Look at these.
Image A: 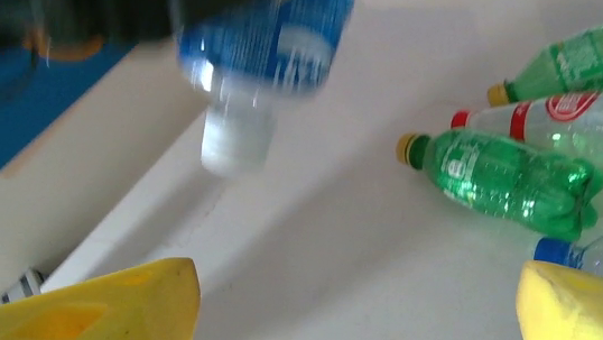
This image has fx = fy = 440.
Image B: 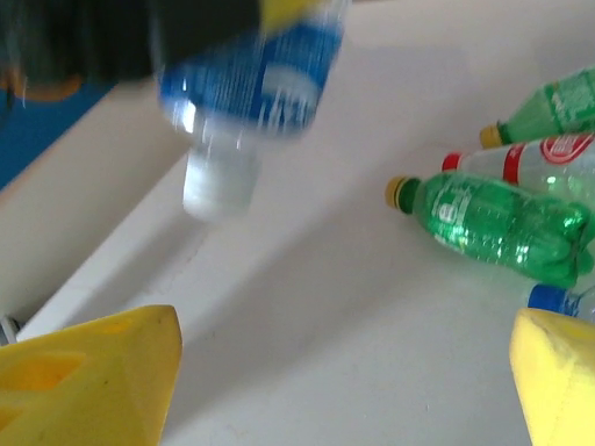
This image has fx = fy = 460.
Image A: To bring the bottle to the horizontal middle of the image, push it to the left.
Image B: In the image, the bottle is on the right.
